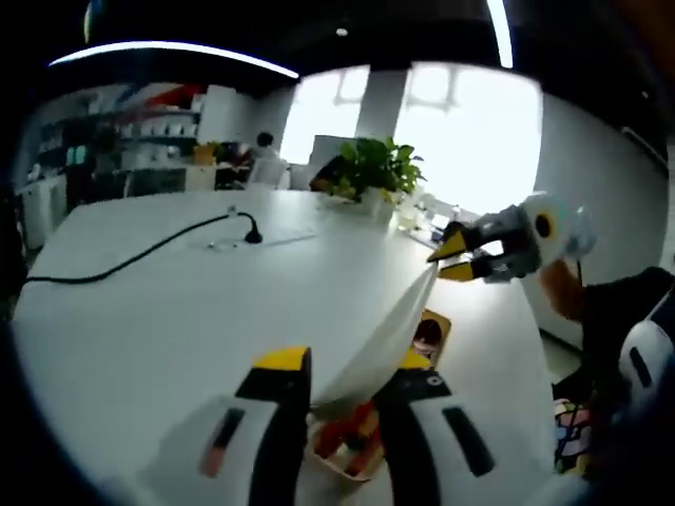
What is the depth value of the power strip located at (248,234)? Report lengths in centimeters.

40.8 cm

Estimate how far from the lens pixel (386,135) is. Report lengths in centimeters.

248.8 cm

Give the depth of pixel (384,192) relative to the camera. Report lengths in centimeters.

87.0 cm

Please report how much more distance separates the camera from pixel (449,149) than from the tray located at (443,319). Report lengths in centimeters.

181.9 cm

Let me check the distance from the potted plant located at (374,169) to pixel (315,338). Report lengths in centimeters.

80.9 cm

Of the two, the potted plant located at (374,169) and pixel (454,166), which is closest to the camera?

The potted plant located at (374,169)

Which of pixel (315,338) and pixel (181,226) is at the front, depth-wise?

Pixel (315,338)

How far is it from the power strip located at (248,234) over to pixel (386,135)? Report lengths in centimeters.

261.7 cm

